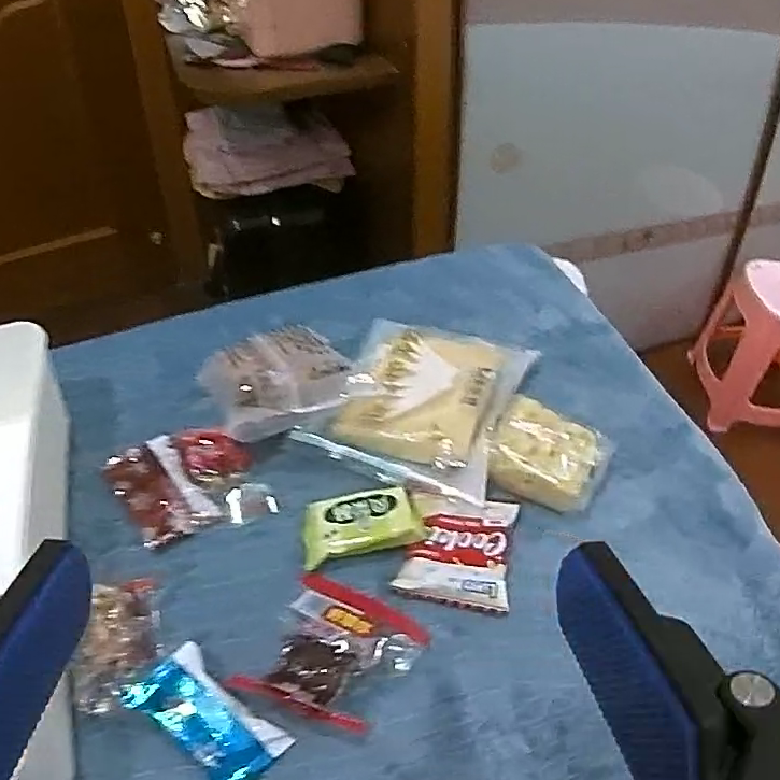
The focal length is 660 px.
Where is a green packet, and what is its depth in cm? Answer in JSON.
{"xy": [358, 522], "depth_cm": 38.8}
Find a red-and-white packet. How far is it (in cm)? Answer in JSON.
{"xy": [454, 559], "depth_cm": 36.9}
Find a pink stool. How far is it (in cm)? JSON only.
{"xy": [766, 332], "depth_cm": 107.7}
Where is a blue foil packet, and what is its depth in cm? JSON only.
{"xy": [203, 726], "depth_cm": 30.0}
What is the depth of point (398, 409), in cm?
43.3
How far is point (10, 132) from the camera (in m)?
1.304
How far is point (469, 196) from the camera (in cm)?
98.9
